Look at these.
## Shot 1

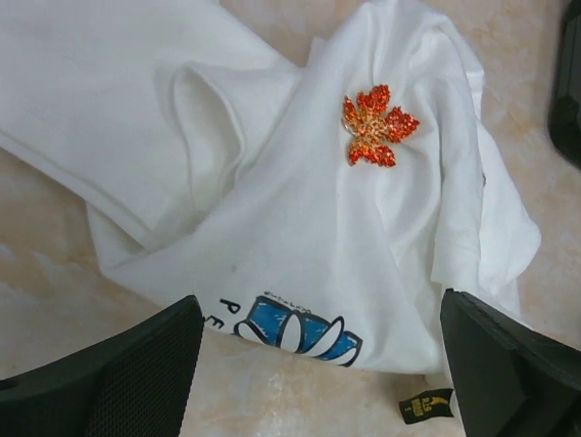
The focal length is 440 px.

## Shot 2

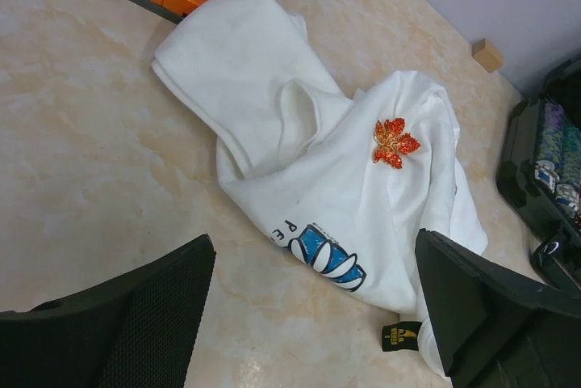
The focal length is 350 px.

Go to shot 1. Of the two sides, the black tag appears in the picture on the right.
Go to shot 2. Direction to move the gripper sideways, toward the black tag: right.
